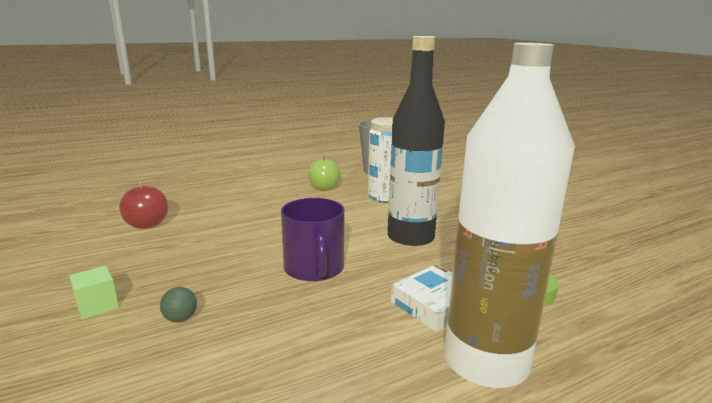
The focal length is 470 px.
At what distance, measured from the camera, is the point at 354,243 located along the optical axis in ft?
2.381

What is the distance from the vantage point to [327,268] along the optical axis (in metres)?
0.624

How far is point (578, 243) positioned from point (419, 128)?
1.052 ft

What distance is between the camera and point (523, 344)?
0.438 m

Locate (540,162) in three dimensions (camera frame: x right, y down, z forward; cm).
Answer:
(14.4, -3.0, 36.8)

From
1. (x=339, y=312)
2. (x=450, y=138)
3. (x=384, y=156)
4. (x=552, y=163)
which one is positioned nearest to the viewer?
(x=552, y=163)

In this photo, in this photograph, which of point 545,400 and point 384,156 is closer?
point 545,400

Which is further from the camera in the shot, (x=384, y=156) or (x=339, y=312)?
(x=384, y=156)

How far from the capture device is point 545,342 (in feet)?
1.691

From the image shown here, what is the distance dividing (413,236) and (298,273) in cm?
19.2

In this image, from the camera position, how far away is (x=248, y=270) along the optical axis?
0.647m

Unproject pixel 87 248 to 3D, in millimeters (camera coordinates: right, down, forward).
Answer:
(-398, 69, 700)

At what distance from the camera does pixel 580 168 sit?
3.592 feet

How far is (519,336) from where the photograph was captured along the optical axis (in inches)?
17.01

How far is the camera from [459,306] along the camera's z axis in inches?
17.62

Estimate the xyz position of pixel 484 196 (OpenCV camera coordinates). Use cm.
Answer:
(10.8, -0.4, 39.4)

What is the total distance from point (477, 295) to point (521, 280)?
42mm

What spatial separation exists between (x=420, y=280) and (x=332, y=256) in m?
0.120

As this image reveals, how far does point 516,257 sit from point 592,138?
112.9 cm

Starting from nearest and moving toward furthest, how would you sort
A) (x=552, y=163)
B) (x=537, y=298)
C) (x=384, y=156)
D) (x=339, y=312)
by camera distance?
(x=552, y=163)
(x=537, y=298)
(x=339, y=312)
(x=384, y=156)

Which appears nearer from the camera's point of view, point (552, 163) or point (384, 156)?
point (552, 163)

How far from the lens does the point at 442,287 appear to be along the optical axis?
56.6 cm

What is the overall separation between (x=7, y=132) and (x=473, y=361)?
1436 mm
